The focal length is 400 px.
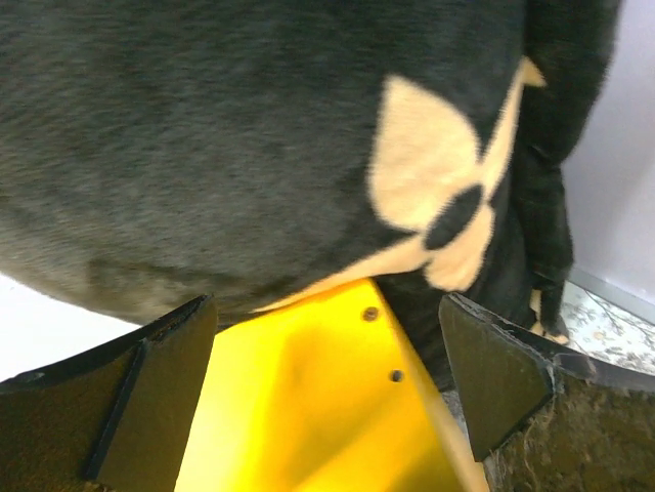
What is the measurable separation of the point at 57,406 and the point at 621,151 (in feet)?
1.452

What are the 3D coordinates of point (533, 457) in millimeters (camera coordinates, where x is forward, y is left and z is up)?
(81, -42, -42)

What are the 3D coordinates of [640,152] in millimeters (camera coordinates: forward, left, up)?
(347, -271, 86)

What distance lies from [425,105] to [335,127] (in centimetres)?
3.3

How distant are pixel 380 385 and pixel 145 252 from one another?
100 millimetres

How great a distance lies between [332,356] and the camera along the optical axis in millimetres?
173

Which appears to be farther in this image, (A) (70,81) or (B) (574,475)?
(A) (70,81)

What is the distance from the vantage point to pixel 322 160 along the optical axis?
0.437 feet

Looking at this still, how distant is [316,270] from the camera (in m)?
0.164

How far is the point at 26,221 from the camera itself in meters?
0.127

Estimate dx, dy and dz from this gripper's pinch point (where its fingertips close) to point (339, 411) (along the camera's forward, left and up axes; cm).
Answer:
(0.7, -0.4, -4.4)

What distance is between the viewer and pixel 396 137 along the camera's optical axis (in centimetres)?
13.8

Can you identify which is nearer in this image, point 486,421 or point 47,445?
point 47,445

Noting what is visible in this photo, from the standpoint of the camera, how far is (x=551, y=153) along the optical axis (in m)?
0.227

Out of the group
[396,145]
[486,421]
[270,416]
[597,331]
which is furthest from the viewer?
[597,331]

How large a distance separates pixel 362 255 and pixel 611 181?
1.156ft

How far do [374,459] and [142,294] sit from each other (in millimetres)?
107

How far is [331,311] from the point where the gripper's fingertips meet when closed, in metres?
0.039

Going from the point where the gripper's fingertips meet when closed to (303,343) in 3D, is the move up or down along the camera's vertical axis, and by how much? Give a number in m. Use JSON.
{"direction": "down", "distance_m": 0.024}

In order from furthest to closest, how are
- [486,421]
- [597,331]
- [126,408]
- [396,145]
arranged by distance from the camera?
[597,331], [396,145], [486,421], [126,408]

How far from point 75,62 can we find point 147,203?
43 millimetres

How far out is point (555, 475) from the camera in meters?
0.075

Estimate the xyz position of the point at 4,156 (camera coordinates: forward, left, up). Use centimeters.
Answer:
(11.2, 9.2, 2.7)

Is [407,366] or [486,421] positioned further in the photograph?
[407,366]

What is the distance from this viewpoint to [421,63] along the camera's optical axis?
0.416 feet

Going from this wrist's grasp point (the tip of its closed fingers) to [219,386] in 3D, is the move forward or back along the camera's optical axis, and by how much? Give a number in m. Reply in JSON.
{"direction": "forward", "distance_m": 0.038}

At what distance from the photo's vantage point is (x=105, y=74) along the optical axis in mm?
104
